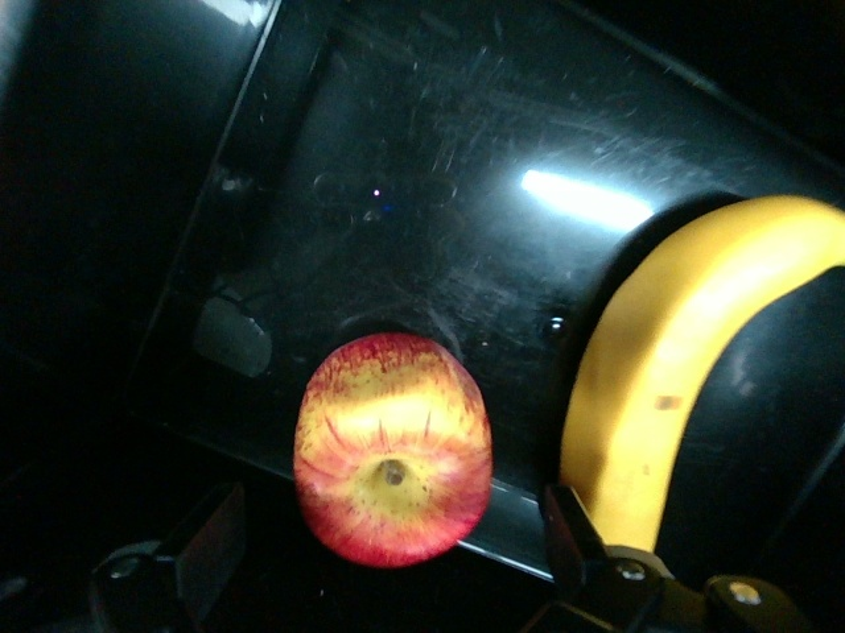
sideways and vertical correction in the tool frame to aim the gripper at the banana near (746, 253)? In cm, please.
It's 11.8 cm to the right and 8.4 cm up in the gripper's frame.
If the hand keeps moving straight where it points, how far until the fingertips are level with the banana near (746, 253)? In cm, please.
The banana near (746, 253): 1.5 cm.
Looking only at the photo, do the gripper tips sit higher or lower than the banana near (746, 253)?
In the photo, the gripper tips appear lower than the banana near (746, 253).
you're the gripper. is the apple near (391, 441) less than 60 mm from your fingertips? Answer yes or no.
Yes
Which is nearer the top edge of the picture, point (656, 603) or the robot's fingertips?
The robot's fingertips are nearer the top of the picture than point (656, 603).
